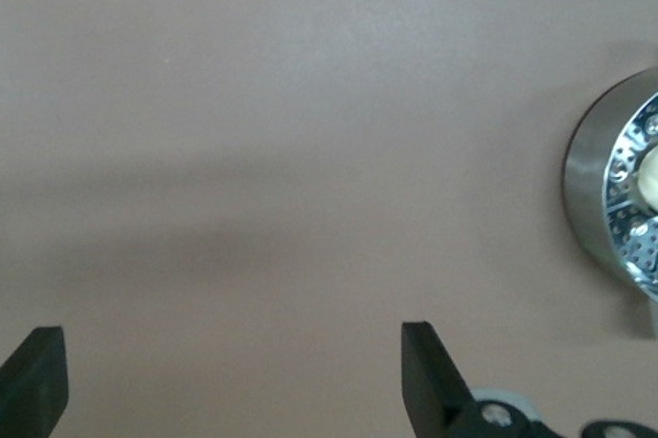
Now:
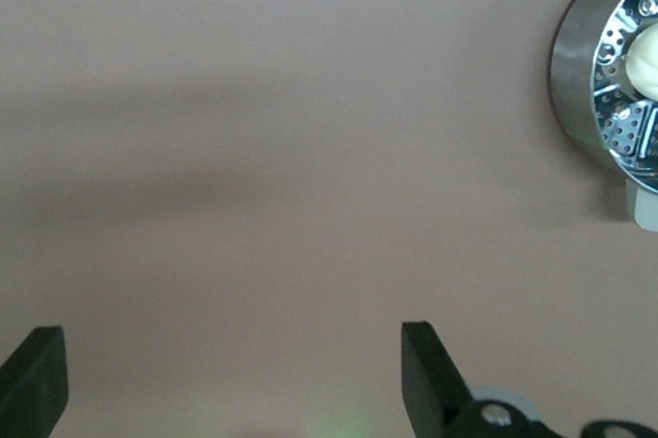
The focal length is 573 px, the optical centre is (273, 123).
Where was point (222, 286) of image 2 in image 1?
[243, 402]
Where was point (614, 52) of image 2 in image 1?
[626, 168]
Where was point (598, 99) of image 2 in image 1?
[613, 215]
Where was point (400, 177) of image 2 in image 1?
[420, 292]
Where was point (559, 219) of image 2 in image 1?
[584, 335]
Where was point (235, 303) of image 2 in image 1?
[256, 419]
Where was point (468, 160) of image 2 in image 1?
[487, 274]
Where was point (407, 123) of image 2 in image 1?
[425, 238]
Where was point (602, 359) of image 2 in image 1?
out of view
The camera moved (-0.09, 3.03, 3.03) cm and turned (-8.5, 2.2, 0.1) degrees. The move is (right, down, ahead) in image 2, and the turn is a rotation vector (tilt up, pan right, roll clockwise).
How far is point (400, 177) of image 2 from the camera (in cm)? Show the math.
Match in image 1: (420, 292)
Lens distortion: small
With the camera's turn undone = (420, 292) rotated by (8.5, -2.2, -0.1) degrees = (393, 202)
Disparity in y = 202 - 177 = 25 px
Pixels from centre = 202 - 123 = 79 px
Depth = (focal length * move down - pixels from centre * move ahead) / disparity = (573 * 3.03 - 79 * 3.03) / 25 = (1736.19 - 239.37) / 25 = 1496.82 / 25 = 59.9 cm
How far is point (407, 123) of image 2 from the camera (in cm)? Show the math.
Match in image 1: (425, 238)
Lens distortion: small
With the camera's turn undone = (425, 238) rotated by (8.5, -2.2, -0.1) degrees = (399, 151)
Disparity in y = 151 - 123 = 28 px
Pixels from centre = 151 - 123 = 28 px
Depth = (focal length * move down - pixels from centre * move ahead) / disparity = (573 * 3.03 - 28 * 3.03) / 28 = (1736.19 - 84.84) / 28 = 1651.35 / 28 = 59.0 cm
